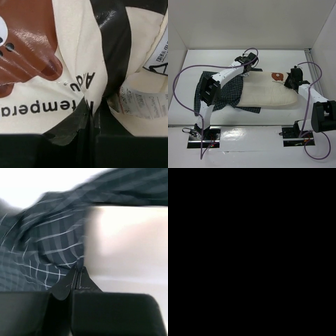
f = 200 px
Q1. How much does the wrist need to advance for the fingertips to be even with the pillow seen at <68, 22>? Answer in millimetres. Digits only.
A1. 38

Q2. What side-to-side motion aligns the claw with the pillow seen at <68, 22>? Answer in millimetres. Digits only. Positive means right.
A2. -19

